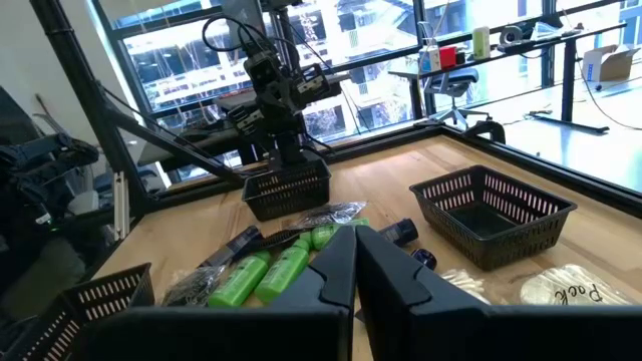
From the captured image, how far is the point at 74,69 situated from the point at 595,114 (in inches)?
142.64

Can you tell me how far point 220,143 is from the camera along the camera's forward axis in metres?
1.06

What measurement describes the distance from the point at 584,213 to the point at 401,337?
17.42 inches

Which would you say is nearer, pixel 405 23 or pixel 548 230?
pixel 548 230

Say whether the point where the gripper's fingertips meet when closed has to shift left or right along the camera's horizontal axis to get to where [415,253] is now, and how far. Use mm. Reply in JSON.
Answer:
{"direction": "right", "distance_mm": 86}

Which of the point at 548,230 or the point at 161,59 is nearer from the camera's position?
the point at 548,230

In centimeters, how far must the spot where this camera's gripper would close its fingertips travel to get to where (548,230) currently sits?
30.4

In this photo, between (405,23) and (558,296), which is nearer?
(558,296)

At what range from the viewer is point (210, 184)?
78.4cm

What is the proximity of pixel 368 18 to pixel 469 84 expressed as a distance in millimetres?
1262

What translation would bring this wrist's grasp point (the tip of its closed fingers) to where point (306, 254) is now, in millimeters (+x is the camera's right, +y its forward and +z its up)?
(-38, 316, -78)

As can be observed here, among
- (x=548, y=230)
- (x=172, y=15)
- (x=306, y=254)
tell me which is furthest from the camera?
(x=172, y=15)

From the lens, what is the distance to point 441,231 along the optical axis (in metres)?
0.41

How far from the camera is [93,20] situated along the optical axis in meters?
2.95

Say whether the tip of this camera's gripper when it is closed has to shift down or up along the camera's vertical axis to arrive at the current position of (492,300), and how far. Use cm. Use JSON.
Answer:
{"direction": "down", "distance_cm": 9.4}

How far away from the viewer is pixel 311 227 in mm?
458

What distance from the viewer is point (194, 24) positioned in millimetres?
3316

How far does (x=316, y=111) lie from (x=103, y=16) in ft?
7.47

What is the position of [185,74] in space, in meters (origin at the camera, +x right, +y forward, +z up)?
(-1.517, 3.444, 1.126)

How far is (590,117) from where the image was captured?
278.5 centimetres

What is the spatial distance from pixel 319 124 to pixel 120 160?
9.774 ft

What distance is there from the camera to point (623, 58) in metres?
3.31

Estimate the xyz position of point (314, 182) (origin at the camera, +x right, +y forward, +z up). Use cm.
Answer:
(-2.2, 55.3, -0.3)

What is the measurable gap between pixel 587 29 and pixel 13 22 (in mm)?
4560

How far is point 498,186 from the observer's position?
0.43 m

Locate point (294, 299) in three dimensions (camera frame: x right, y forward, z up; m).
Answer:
(-0.006, 0.059, -0.022)

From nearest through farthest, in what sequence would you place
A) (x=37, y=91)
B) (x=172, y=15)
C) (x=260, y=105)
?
(x=260, y=105)
(x=37, y=91)
(x=172, y=15)
